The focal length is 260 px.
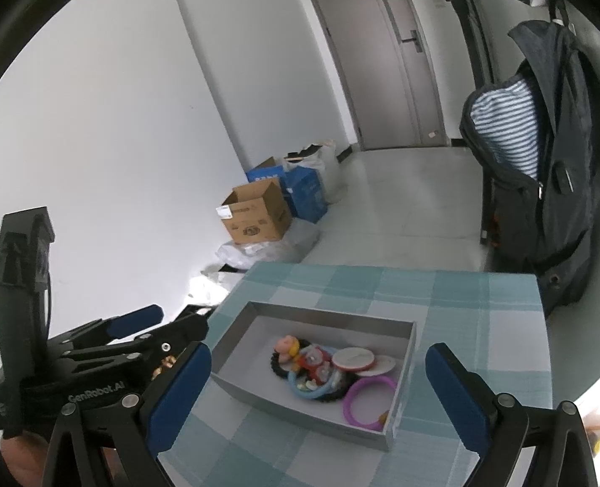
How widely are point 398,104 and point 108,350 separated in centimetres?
247.0

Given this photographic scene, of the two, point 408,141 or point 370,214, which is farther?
point 408,141

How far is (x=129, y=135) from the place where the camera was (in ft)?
2.690

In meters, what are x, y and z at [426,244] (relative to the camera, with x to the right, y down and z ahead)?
(0.527, -0.004, 0.993)

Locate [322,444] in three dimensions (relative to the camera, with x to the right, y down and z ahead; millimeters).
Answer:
(17, 174, 176)

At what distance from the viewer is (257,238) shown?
117.5 cm

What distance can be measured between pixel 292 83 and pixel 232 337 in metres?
1.883

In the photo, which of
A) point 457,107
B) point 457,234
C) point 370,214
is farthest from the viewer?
point 457,107

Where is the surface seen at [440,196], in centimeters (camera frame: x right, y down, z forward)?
(77.2, -28.1, 128.1)

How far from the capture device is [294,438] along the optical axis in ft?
0.619

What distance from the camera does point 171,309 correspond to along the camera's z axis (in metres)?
1.028

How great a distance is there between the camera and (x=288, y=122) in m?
1.649

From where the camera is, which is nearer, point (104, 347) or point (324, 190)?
point (104, 347)

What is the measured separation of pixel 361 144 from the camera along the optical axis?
2.379 meters

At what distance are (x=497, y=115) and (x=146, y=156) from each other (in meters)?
1.125

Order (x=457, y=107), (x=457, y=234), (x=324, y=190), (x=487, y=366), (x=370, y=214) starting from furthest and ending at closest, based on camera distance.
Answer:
1. (x=457, y=107)
2. (x=324, y=190)
3. (x=370, y=214)
4. (x=457, y=234)
5. (x=487, y=366)

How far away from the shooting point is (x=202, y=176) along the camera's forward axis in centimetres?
113.2

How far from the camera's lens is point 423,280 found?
30.1 centimetres

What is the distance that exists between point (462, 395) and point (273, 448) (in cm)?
20.4

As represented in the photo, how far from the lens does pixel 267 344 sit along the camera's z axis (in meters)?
0.300

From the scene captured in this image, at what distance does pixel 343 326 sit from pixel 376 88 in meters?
2.372

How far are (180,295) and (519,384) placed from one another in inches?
46.63

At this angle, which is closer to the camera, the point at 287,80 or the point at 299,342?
the point at 299,342
